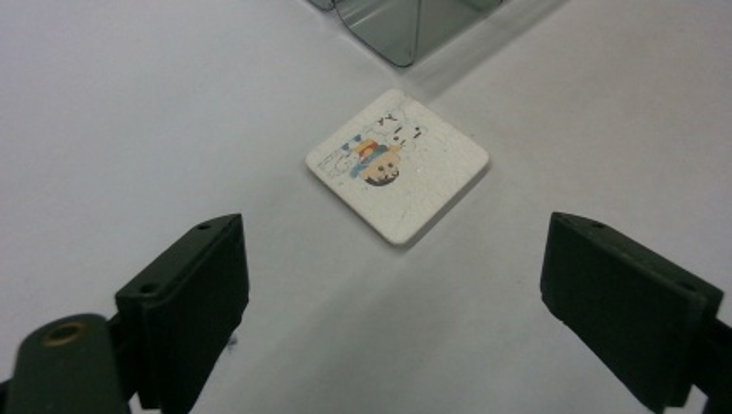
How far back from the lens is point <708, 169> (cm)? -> Approximately 15.4 centimetres
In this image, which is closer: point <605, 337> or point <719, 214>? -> Point <605, 337>
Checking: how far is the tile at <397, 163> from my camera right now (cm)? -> Approximately 15.7 centimetres
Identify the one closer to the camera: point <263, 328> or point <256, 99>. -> Point <263, 328>
